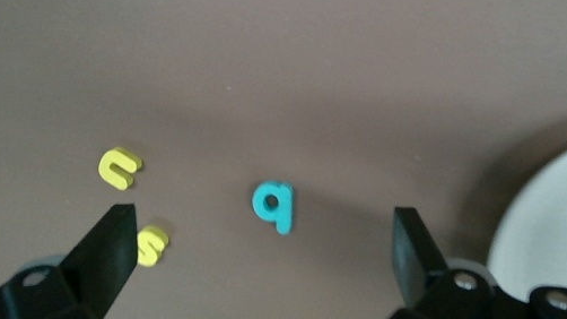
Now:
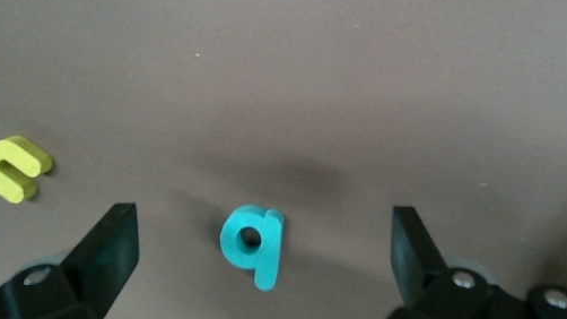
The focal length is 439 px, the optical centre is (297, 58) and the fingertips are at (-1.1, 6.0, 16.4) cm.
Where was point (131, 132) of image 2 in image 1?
[191, 139]
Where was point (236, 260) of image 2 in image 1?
[264, 216]
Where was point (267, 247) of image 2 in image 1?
[283, 207]
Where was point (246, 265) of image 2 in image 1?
[270, 219]
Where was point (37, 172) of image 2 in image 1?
[134, 169]
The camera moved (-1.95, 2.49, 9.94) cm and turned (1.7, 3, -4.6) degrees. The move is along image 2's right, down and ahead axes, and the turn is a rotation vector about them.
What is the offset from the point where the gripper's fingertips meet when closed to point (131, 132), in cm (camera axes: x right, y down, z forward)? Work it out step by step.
Match in image 1: (191, 139)
Lens distortion: small
With the camera's turn undone = (191, 139) rotated by (-1.7, -3, 4.6) degrees = (159, 144)
Disparity in x = 159 − 131 = 28 px
Pixels from centre = 159 − 297 = -138 px
Depth = (focal length × move right − pixels from centre × move ahead) / disparity = (439 × (-1.95) − (-138) × 9.94) / 28 = (-856.05 − (-1371.72)) / 28 = 515.67 / 28 = 18.4 cm
Right of the camera = (x − centre x) × depth / focal length = (131 − 297) × 18.4 / 439 = -7.0 cm
Down from the camera = (y − centre y) × depth / focal length = (132 − 58) × 18.4 / 439 = 3.1 cm
From the fingertips = (right, down, depth) − fingertips = (-7.0, 3.1, 18.4) − (-1.1, 6.0, 16.4) = (-5.9, -2.9, 2.0) cm
Between the fingers? no
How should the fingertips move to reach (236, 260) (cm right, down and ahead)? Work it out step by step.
Match in image 1: (264, 216)
Lens distortion: small
With the camera's turn undone = (264, 216) rotated by (-1.7, -3, 4.6) degrees = (227, 228)
Disparity in y = 228 − 260 = -32 px
Pixels from centre = 228 − 58 = 170 px
Depth = (focal length × move down − pixels from centre × move ahead) / disparity = (439 × 2.49 − 170 × 9.94) / (-32) = (1093.11 − 1689.8) / (-32) = -596.69 / (-32) = 18.6 cm
Right of the camera = (x − centre x) × depth / focal length = (236 − 297) × 18.6 / 439 = -2.6 cm
Down from the camera = (y − centre y) × depth / focal length = (260 − 58) × 18.6 / 439 = 8.6 cm
From the fingertips = (right, down, depth) − fingertips = (-2.6, 8.6, 18.6) − (-1.1, 6.0, 16.4) = (-1.5, 2.6, 2.2) cm
Between the fingers? no
